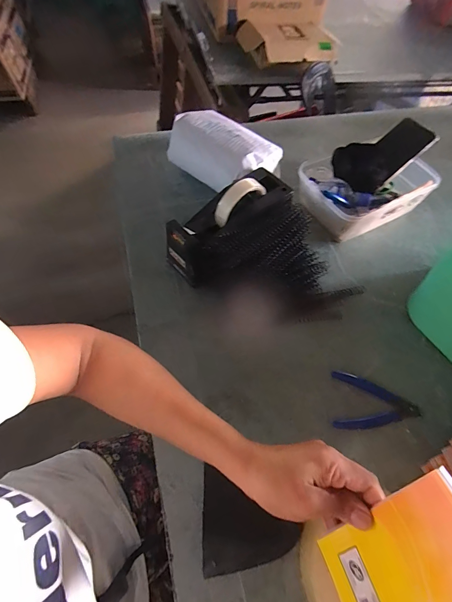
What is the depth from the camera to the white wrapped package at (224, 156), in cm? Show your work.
Edge pixels: (175, 117), (279, 176)
Real size across the line of sight ≈ 21.6 cm
Size in pixels = √((279 - 175)² + (176 - 117)²) = 120 px
Focal length ≈ 310 px
Distance from the camera = focal length × real size / size in pixels = 310 × 21.6 / 120 = 55.8 cm
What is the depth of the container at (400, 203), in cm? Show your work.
Edge pixels: (298, 182), (440, 183)
Real size across the line of sight ≈ 26.7 cm
Size in pixels = √((440 - 298)² + (183 - 182)²) = 142 px
Distance from the camera = focal length × real size / size in pixels = 310 × 26.7 / 142 = 58.3 cm
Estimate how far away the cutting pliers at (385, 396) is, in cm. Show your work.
Edge pixels: (331, 372), (420, 415)
Real size across the line of sight ≈ 12.8 cm
Size in pixels = √((420 - 331)² + (415 - 372)²) = 99 px
Distance from the camera = focal length × real size / size in pixels = 310 × 12.8 / 99 = 40.1 cm
